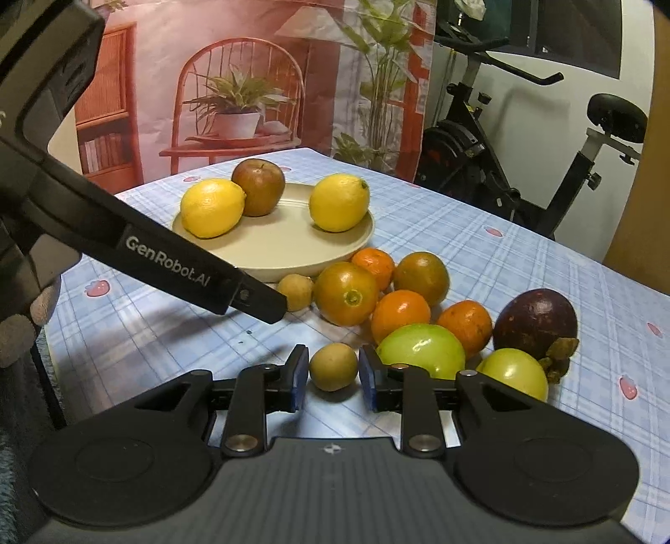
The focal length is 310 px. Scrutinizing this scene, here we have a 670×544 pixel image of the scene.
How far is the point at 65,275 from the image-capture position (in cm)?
22.2

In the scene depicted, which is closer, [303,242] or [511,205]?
[303,242]

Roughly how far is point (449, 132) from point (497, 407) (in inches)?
49.86

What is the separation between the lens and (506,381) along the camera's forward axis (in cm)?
12.6

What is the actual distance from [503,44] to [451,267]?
0.82m

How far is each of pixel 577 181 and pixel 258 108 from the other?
992mm

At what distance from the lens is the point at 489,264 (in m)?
0.30

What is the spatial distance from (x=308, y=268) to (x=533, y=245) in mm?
319

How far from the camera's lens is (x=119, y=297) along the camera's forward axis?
0.21 m

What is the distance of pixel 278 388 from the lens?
0.293 ft

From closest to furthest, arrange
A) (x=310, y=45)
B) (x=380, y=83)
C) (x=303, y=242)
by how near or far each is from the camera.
(x=303, y=242), (x=310, y=45), (x=380, y=83)

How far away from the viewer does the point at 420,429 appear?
61mm

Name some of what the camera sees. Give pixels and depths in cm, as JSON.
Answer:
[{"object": "printed backdrop", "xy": [235, 84], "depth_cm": 76.6}]

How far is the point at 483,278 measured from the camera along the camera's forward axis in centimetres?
27.3

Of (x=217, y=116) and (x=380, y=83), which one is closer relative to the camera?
(x=217, y=116)

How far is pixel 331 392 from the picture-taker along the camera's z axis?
15.9cm

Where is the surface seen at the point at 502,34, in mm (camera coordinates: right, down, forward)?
(884, -1243, 1053)

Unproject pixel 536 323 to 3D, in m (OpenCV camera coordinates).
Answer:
(0.113, 0.027, 0.144)
